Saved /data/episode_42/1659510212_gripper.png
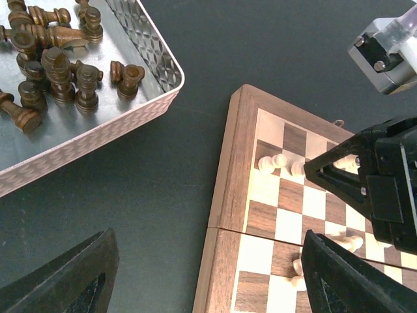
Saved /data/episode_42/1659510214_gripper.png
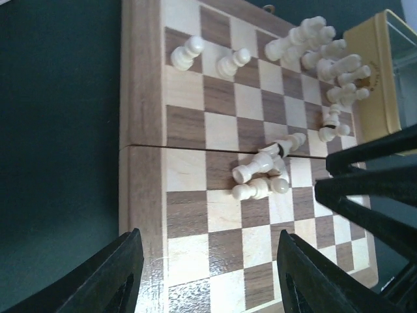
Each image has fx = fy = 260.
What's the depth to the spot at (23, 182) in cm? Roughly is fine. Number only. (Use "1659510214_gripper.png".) 14
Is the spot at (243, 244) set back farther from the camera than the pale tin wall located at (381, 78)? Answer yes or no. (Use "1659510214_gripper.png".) No.
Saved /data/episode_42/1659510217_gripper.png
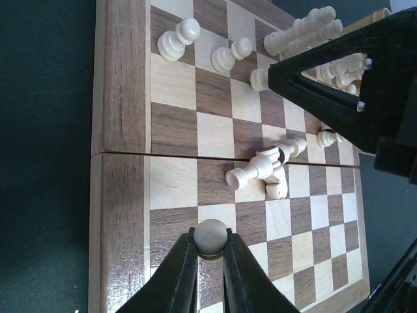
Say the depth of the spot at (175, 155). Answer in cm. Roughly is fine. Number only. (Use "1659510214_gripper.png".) 17
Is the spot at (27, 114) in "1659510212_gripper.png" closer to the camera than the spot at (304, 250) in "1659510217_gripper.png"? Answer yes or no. Yes.
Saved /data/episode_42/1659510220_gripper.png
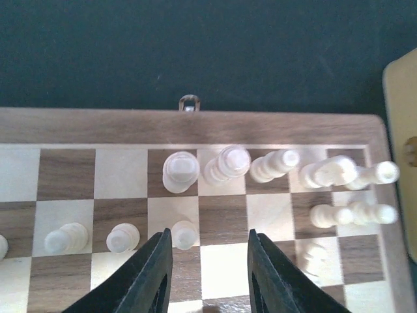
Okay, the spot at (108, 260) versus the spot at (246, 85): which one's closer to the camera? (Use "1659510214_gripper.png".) spot at (108, 260)
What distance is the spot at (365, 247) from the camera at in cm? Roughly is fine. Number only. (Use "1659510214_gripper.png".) 29
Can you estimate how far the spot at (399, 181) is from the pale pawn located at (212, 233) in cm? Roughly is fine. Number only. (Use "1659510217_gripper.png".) 51
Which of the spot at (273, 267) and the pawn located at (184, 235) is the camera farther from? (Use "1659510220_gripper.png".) pawn located at (184, 235)
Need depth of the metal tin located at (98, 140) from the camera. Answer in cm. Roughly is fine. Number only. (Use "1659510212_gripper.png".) 19
